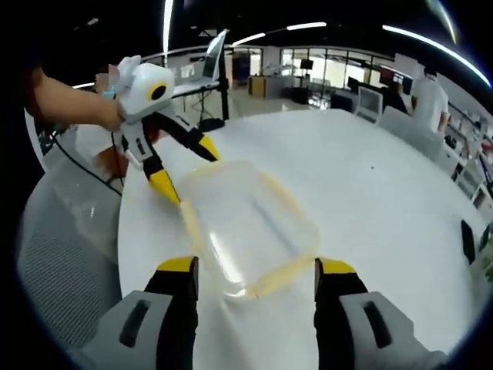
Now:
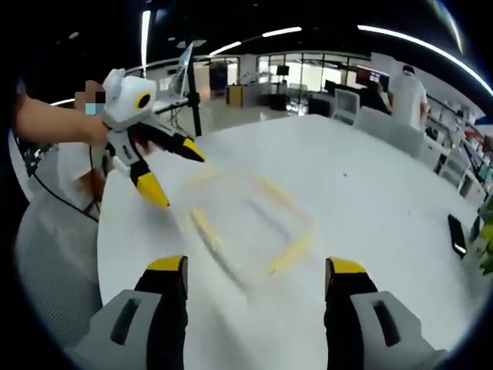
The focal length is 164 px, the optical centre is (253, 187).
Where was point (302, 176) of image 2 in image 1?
[333, 163]
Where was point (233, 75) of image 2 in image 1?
[256, 66]
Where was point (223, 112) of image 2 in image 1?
[246, 102]
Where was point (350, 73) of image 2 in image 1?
[373, 72]
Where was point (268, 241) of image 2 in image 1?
[305, 219]
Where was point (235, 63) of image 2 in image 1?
[258, 54]
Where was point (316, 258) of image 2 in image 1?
[349, 239]
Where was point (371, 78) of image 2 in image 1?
[395, 79]
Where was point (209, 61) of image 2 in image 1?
[232, 50]
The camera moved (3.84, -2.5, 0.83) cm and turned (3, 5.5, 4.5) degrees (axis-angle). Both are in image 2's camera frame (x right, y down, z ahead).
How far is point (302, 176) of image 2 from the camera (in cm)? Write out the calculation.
Same point in image 1: (333, 163)
Lens distortion: too large to triangulate
Depth by eye ≈ 37.2 cm
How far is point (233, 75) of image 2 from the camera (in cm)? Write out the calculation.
Same point in image 1: (256, 66)
Lens distortion: too large to triangulate
Depth by eye ≈ 488.7 cm
